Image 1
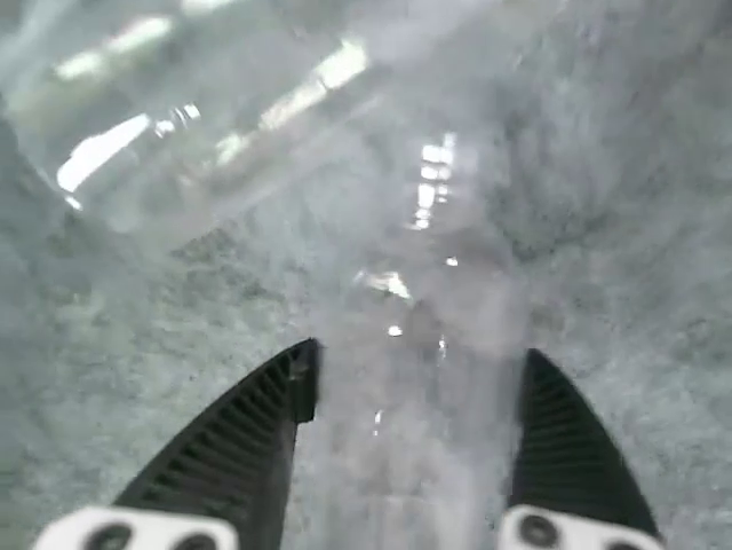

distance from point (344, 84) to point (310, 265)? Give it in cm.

~4.4 cm

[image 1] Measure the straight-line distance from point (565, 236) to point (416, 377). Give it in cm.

~5.0 cm

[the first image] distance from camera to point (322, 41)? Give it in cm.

~11.1 cm

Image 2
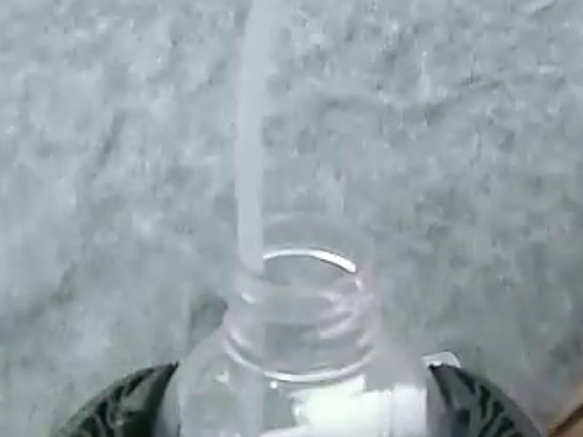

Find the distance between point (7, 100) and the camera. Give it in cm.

~26.1 cm

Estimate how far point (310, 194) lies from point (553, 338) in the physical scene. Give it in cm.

~8.6 cm

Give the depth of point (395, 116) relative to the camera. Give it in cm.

~26.6 cm

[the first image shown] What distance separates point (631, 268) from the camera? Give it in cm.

~12.9 cm

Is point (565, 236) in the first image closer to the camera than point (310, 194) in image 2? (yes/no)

Yes

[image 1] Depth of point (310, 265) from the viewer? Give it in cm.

~13.0 cm

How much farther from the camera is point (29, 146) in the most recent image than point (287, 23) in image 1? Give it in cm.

14.3 cm

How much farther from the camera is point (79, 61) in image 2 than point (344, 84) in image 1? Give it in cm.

15.4 cm

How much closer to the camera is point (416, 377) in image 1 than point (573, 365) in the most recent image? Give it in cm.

10.0 cm

